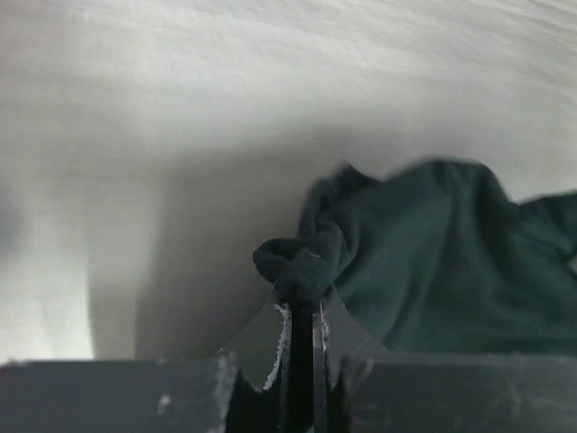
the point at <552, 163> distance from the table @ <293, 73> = 23.9 cm
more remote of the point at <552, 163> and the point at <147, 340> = The point at <552, 163>
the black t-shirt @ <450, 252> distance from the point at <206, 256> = 12.4 cm
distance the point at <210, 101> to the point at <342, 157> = 8.0 cm
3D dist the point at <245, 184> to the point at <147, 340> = 9.1 cm
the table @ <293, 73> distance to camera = 22.6 cm
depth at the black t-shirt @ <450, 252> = 21.9 cm
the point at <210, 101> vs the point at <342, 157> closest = The point at <210, 101>
